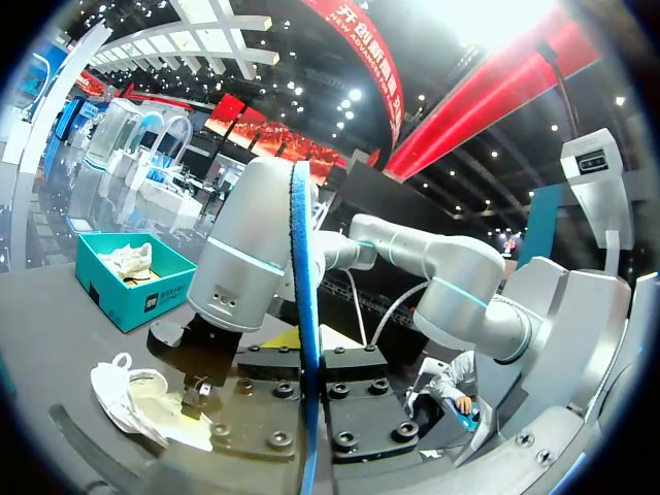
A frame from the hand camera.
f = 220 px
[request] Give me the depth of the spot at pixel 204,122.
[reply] 200.2 in
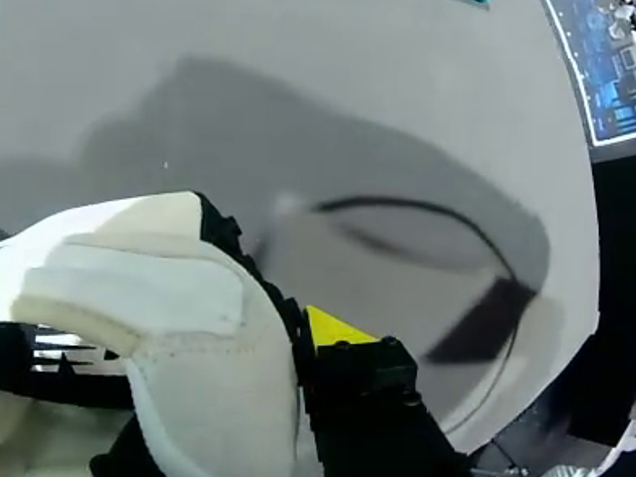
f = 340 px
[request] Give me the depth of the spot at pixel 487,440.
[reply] 15.1 in
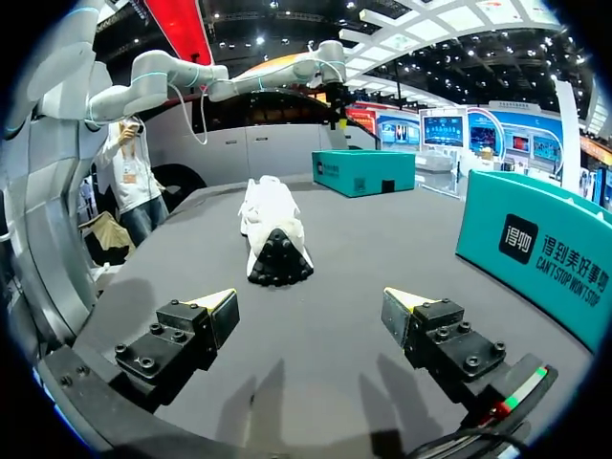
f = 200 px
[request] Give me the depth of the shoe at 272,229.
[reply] 9.4 in
